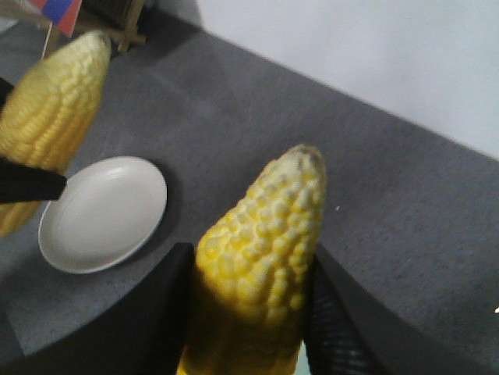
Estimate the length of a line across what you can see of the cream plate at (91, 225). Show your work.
Real size ≈ 19.9 cm
Edge pixels: (52, 265), (152, 165)
Apparent size = √((152 − 52)² + (265 − 165)²) = 141 px
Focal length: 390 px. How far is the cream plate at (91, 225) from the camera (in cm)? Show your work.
Distance = focal length × real size / apparent size = 390 × 19.9 / 141 = 55.0 cm
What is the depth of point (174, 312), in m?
0.090
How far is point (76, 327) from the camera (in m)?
0.503
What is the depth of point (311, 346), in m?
0.103
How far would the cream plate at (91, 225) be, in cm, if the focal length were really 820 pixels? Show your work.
Distance = focal length × real size / apparent size = 820 × 19.9 / 141 = 115.7 cm
